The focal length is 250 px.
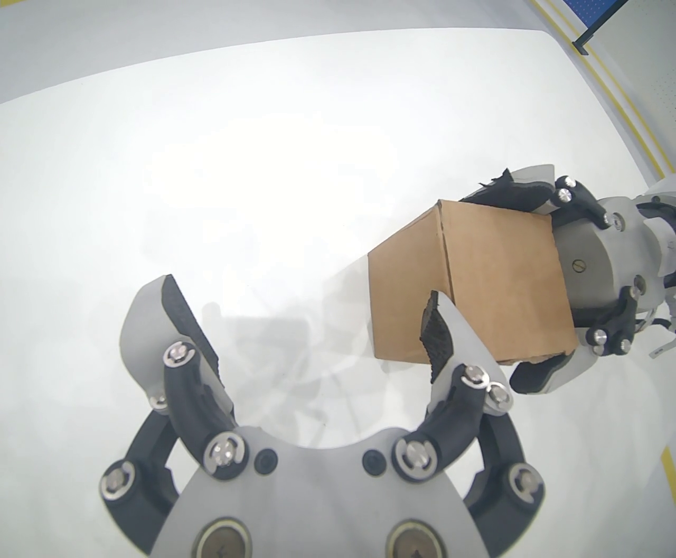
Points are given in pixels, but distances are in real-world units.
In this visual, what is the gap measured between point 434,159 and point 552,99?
272mm

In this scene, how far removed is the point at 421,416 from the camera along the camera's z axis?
0.183 metres

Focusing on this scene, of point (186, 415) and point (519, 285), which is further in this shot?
point (519, 285)

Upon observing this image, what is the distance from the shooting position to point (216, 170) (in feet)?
0.586

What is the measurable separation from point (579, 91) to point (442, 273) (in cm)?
50.9

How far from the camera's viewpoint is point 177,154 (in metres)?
0.173

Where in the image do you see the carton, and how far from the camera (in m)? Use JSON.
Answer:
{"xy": [475, 285], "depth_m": 0.126}

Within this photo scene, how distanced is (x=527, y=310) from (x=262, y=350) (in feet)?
0.506

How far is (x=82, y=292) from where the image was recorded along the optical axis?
0.143m

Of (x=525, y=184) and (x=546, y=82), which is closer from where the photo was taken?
(x=525, y=184)

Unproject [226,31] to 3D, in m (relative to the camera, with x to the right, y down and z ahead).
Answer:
(-0.392, -1.019, 0.951)

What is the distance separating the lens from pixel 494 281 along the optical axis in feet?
0.422

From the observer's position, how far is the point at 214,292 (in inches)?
6.39

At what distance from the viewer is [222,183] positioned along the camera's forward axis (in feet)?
0.583

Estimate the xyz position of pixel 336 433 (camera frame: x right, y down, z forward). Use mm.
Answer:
(9, 99, 165)

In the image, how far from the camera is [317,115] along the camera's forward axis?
0.210 metres

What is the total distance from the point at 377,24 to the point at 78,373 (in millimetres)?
1747

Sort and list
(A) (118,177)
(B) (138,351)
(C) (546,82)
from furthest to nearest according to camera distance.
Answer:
(C) (546,82) → (A) (118,177) → (B) (138,351)
